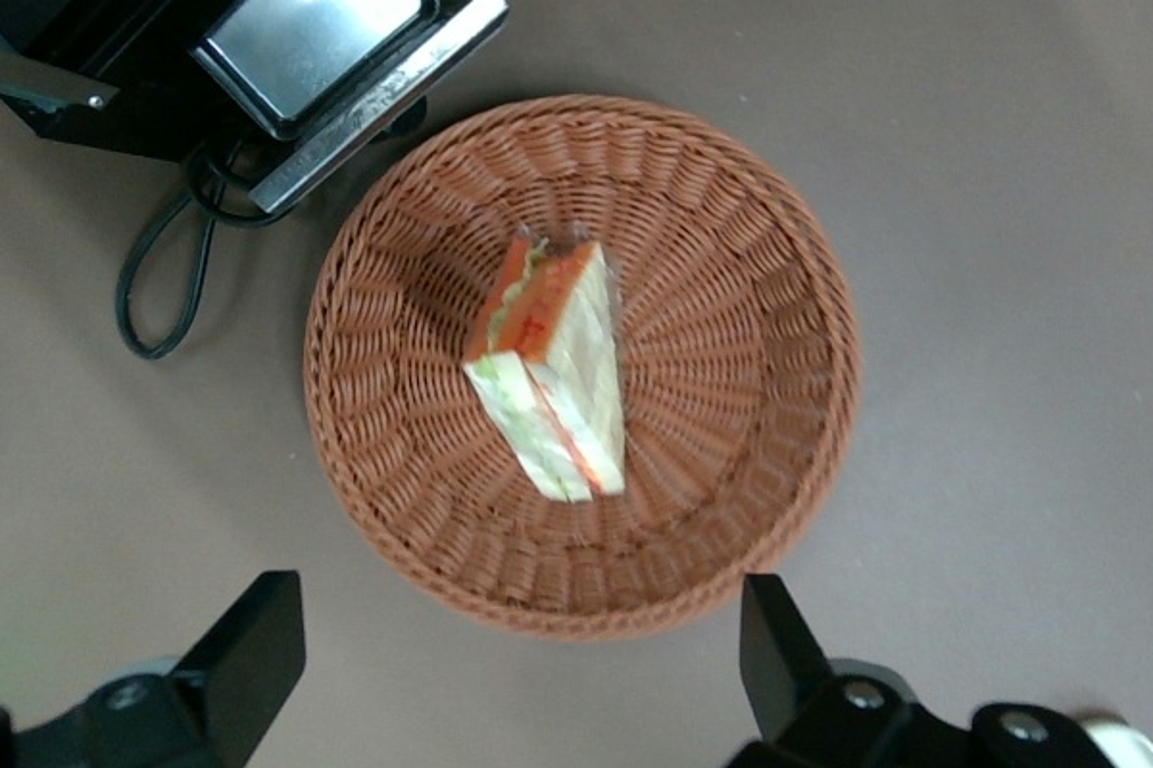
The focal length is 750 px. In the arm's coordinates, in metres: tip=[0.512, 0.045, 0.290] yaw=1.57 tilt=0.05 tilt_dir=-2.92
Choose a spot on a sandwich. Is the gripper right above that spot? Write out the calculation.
Sandwich: pixel (550, 375)
Going straight down, the gripper lands at: (558, 413)
Offset right in the picture ≈ -0.003 m
Offset up in the picture ≈ 0.020 m
Picture right, in the arm's axes = (cos(yaw), sin(yaw)) = (cos(1.57), sin(1.57)) = (0.001, 1.000)
Picture up, in the arm's axes = (-sin(yaw), cos(yaw)) = (-1.000, 0.001)
Move = offset right · picture right + offset up · picture up = -0.003 · (0.001, 1.000) + 0.020 · (-1.000, 0.001) = (-0.020, -0.003) m
Target = tip + move = (0.512, 0.045) + (-0.020, -0.003) = (0.492, 0.042) m
Length of the move = √((-0.020)² + (-0.003)²) = 0.02022 m
Lined up (within 0.02 m)? 0.02022 ≥ 0.02, so no
